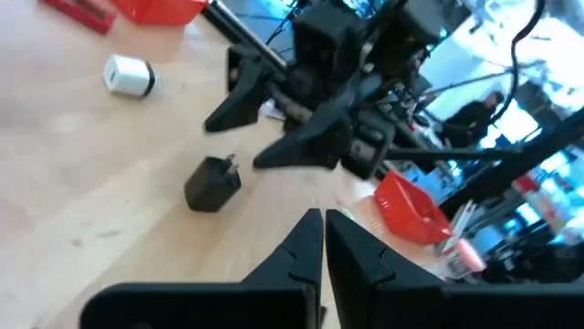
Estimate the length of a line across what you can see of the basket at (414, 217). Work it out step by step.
Physical span ≈ 16.4 cm
Edges: (377, 189), (445, 239)
Span in pixels = √((445 - 377)² + (239 - 189)²) = 84 px
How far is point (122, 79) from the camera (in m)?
0.270
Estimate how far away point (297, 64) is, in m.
0.272
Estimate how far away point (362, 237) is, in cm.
8.2
